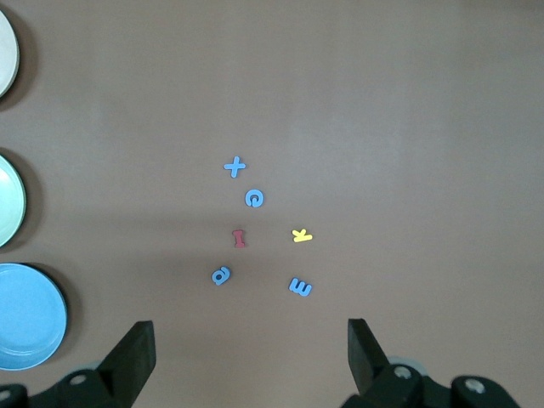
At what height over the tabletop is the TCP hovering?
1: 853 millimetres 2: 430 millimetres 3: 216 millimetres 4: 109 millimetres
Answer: 2: 430 millimetres
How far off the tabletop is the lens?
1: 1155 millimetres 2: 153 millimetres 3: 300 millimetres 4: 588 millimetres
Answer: 4: 588 millimetres
